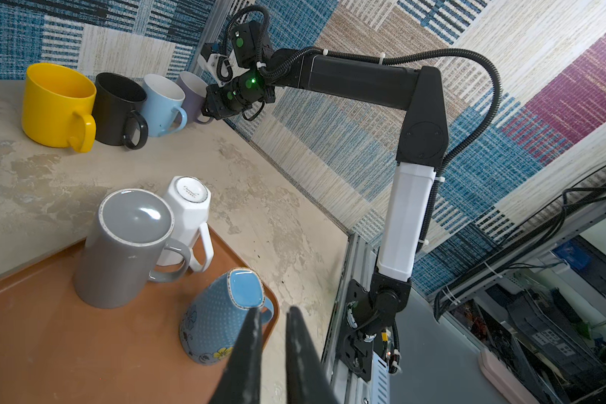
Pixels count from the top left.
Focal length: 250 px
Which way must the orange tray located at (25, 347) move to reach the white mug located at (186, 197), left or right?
right
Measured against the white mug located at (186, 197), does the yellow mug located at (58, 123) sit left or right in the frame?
left
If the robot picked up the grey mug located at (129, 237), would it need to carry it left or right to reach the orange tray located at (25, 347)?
left
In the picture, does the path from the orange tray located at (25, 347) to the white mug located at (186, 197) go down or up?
up
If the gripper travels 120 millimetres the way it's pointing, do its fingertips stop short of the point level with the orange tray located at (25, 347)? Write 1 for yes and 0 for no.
0
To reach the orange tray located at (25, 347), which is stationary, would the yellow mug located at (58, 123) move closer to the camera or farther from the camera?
closer
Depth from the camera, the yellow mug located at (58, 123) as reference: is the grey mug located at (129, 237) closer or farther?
closer
